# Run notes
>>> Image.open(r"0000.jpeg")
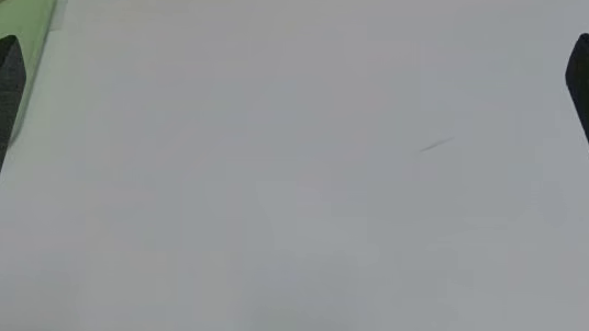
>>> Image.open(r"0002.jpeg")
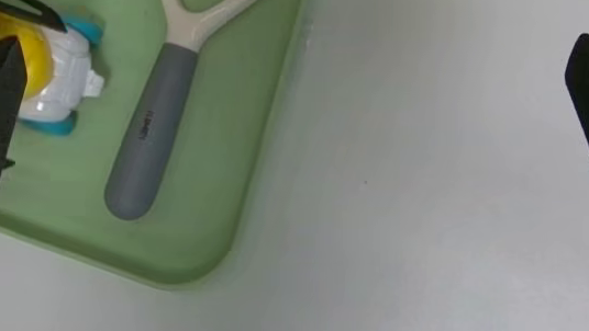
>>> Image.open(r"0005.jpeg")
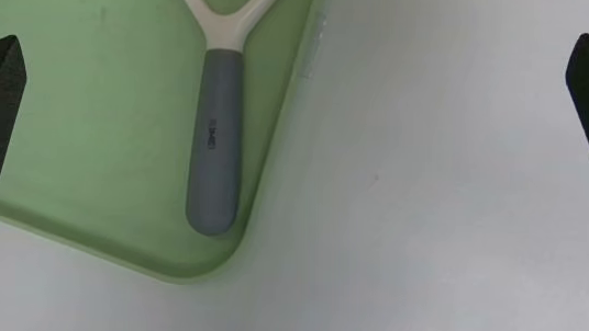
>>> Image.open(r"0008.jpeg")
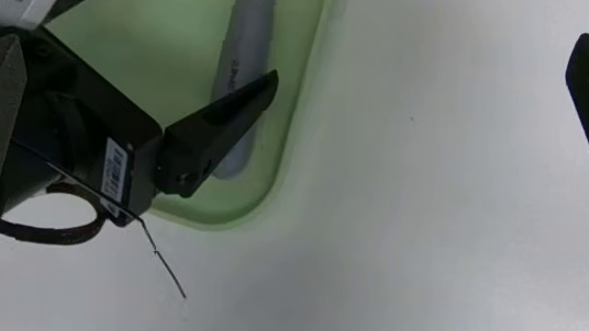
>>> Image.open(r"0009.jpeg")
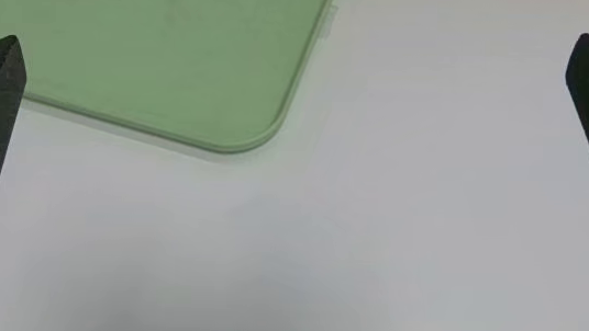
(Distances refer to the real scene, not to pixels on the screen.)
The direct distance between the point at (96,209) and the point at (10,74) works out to 0.298 m.
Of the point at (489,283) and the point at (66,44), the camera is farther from the point at (66,44).
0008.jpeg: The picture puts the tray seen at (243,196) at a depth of 0.330 m.
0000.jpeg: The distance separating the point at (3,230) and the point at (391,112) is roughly 0.189 m.
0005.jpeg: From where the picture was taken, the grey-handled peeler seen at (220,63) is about 0.328 m away.
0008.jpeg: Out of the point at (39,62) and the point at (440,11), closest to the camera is the point at (39,62).
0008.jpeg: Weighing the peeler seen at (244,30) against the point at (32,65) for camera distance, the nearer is the point at (32,65).
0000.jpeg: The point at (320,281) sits 0.297 m from the camera.
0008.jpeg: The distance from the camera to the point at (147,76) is 0.344 m.
